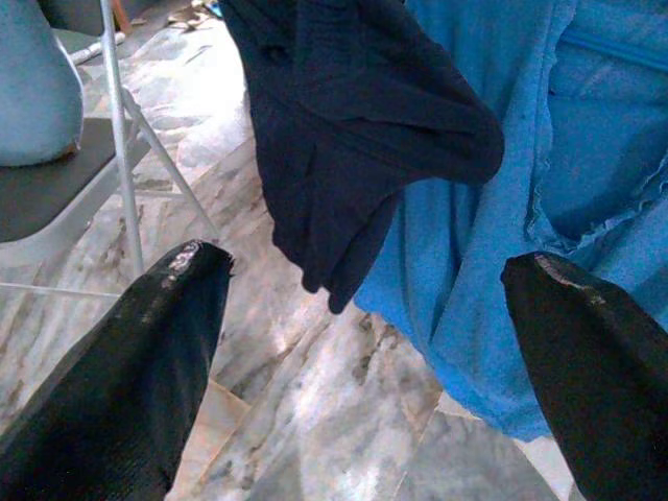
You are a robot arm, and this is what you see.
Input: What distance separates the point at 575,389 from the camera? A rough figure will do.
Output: Roughly 0.07 m.
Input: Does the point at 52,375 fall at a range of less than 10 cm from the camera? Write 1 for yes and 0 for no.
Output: 1
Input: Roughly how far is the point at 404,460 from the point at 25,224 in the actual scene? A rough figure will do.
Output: Roughly 0.74 m.
